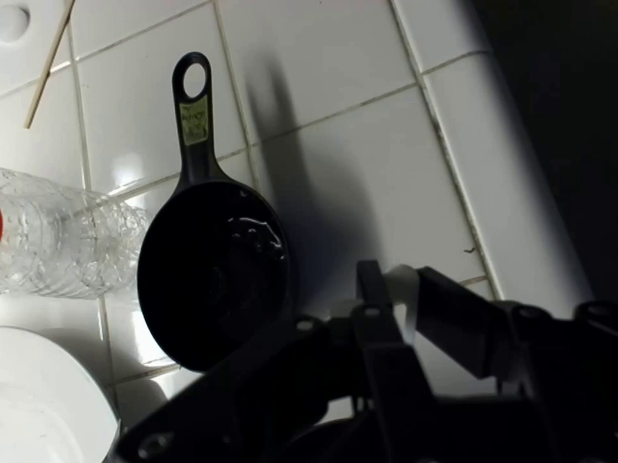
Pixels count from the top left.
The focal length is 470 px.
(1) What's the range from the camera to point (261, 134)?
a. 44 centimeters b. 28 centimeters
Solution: b. 28 centimeters
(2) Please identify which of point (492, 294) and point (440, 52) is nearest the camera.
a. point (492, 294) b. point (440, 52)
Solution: a. point (492, 294)
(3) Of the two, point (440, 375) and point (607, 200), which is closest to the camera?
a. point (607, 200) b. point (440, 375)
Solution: b. point (440, 375)
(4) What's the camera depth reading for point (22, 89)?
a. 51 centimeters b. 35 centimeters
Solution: b. 35 centimeters
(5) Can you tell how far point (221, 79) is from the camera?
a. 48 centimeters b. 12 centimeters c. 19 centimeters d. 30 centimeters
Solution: d. 30 centimeters
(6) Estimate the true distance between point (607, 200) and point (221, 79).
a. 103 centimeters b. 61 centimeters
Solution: a. 103 centimeters
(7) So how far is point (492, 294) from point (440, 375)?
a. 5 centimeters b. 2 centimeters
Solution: a. 5 centimeters
